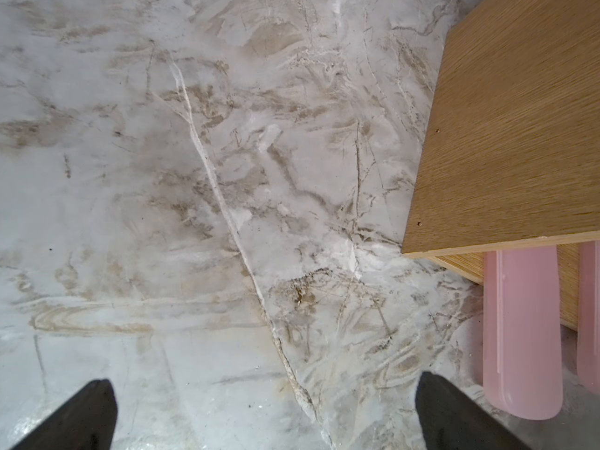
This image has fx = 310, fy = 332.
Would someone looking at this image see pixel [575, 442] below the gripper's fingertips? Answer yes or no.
Yes.
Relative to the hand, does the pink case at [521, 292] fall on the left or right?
It's right for the pink case at [521, 292].
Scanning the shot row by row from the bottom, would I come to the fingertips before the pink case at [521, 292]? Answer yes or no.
Yes.
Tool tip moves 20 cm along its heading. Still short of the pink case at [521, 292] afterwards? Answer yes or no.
No.
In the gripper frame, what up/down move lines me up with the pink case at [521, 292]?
It's 9.4 cm down.
